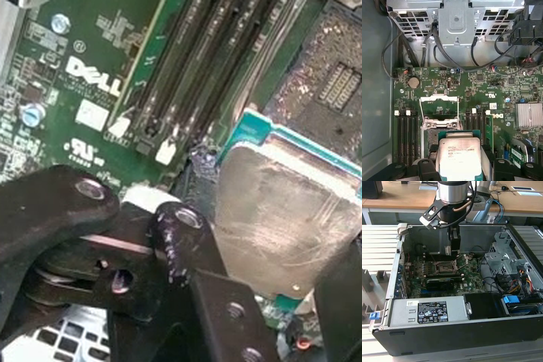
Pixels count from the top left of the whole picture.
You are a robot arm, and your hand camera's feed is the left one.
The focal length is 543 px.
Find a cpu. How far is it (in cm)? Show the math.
Pixel: (286, 203)
Endpoints: (218, 180), (341, 247)
Size in the image = √((341 - 218)² + (247 - 180)²) = 140 px
Physical size ≈ 3.9 cm
Distance = focal length × physical size / size in the image = 543 × 3.9 / 140 = 15.1 cm
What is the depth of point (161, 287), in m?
0.10
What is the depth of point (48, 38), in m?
0.24
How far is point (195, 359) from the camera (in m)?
0.08
